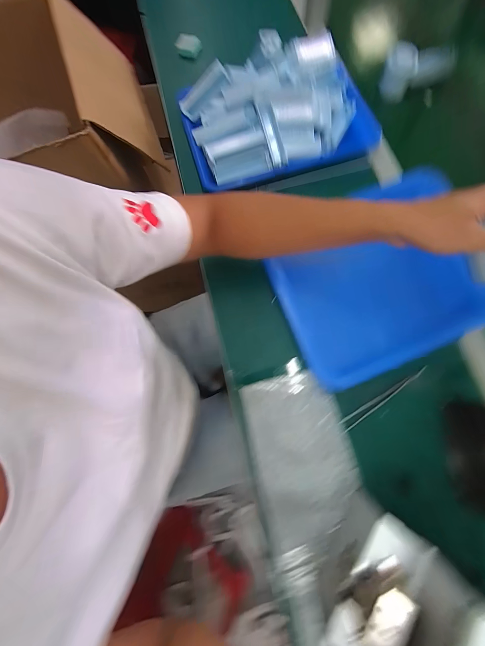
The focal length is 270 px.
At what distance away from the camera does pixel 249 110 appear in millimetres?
443

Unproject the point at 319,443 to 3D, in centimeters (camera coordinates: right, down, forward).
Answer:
(10.8, 15.7, 36.8)

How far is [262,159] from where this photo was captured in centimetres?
42.3

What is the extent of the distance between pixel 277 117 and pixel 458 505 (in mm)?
621

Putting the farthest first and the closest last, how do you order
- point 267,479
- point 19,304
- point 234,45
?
point 234,45
point 267,479
point 19,304

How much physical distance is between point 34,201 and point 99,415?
16.9 cm

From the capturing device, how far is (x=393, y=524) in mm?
283

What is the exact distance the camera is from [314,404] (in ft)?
1.24

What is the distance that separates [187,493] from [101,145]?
626 millimetres

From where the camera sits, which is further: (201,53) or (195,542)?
(195,542)

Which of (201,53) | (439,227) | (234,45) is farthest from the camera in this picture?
(234,45)

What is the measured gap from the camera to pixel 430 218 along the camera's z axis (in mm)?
237

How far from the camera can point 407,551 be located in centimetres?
27.3

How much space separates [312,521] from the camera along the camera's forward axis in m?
0.36

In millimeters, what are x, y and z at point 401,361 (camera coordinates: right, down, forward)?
(219, 48, 349)

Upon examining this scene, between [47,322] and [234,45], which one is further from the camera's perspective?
[234,45]

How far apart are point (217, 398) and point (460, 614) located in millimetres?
416

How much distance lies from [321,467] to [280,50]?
66.2 cm

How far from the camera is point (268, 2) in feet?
2.33

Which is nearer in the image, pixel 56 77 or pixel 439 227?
pixel 439 227

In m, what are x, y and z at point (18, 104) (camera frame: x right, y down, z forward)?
(-0.560, -0.564, 0.684)

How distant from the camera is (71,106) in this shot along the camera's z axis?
0.65m

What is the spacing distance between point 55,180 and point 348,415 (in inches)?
15.98
